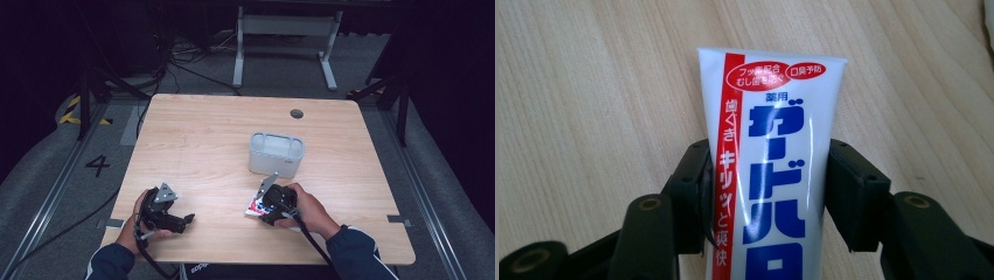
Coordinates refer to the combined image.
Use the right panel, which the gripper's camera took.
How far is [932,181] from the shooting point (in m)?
0.12

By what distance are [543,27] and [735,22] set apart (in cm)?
8.7

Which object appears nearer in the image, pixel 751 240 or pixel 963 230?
pixel 751 240

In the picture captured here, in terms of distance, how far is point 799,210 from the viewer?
0.08 metres

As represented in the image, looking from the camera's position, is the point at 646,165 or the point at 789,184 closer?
the point at 789,184

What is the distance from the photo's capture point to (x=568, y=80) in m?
0.11

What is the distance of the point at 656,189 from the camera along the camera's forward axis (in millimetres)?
110

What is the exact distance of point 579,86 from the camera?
11.3cm

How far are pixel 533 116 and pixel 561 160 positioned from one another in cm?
2.3

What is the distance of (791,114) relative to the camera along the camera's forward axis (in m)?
0.08

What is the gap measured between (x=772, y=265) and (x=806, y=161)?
33 millimetres

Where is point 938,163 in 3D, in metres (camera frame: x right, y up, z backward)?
(0.089, -0.011, -0.117)

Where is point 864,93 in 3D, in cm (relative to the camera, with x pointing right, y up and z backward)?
(5.6, 2.2, -11.9)

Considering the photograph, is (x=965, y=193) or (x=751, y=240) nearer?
(x=751, y=240)

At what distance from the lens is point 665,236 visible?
54 mm

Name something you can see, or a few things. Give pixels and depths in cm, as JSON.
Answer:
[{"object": "white toothpaste tube", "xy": [774, 105], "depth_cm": 8.0}]

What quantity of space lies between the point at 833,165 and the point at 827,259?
0.05 meters

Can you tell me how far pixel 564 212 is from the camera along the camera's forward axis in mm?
107
